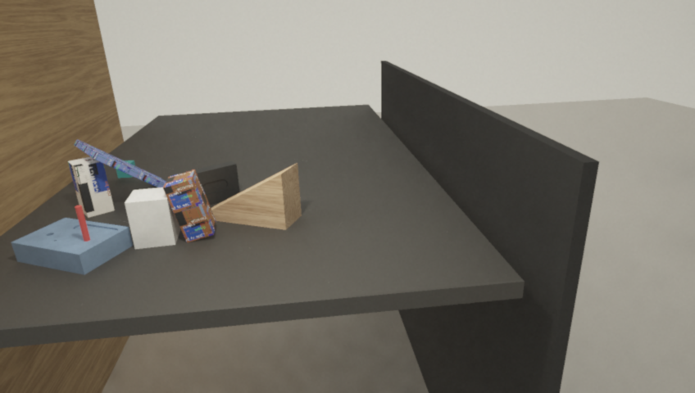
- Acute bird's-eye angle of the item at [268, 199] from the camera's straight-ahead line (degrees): 70 degrees
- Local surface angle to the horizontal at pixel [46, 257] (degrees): 90 degrees
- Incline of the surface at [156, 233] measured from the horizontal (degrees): 90 degrees
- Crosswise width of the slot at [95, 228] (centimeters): 2 cm
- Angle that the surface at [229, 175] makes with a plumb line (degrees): 1 degree
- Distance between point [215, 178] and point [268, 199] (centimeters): 18 cm
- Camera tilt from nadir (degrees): 69 degrees
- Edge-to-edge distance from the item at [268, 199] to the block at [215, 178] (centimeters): 1 cm
